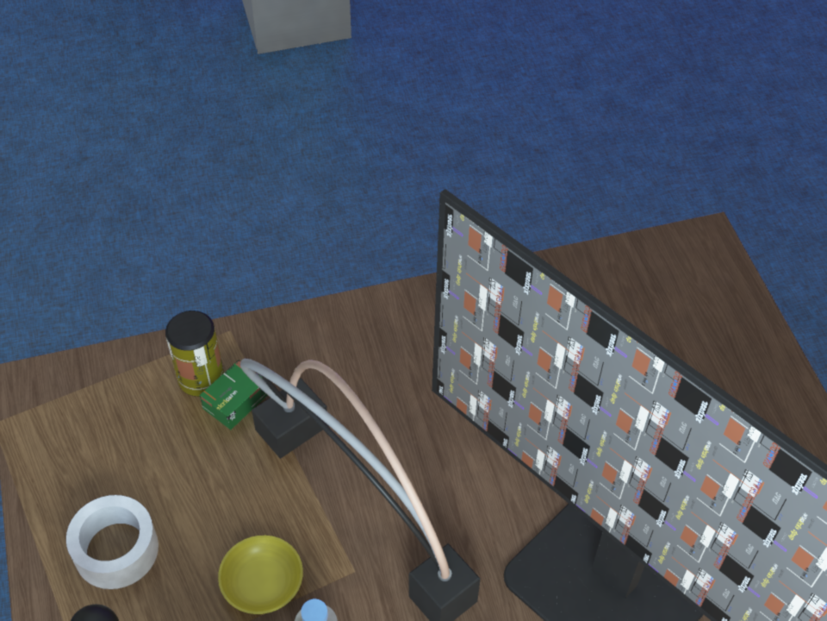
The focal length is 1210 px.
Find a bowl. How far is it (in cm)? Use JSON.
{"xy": [260, 574], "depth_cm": 154.1}
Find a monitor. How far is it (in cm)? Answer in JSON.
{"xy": [622, 449], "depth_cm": 128.7}
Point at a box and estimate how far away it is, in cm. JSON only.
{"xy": [232, 397], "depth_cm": 166.2}
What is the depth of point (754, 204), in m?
3.030
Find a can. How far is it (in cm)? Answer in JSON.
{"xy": [194, 351], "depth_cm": 161.3}
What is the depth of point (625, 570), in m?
1.473
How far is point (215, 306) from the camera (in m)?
2.824
